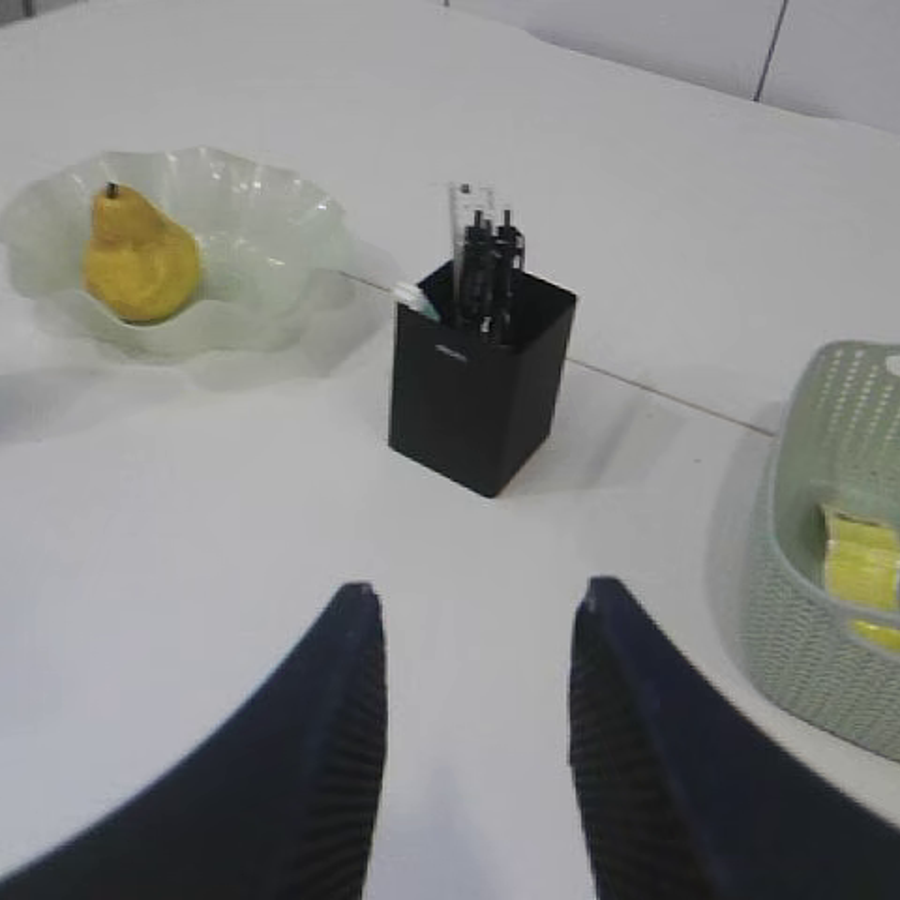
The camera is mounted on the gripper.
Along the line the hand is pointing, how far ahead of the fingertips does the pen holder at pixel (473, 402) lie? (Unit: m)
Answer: ~0.339 m
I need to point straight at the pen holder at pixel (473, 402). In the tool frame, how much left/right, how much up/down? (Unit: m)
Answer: right 0.006 m, then down 0.119 m
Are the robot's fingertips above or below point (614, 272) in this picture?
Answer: below
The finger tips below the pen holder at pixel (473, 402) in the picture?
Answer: yes
